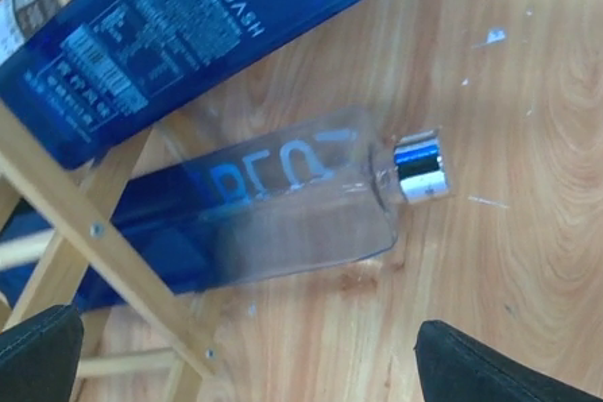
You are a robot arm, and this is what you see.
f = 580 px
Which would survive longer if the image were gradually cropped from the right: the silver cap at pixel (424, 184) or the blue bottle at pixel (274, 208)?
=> the blue bottle
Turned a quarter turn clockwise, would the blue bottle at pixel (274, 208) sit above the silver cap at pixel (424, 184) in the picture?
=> yes
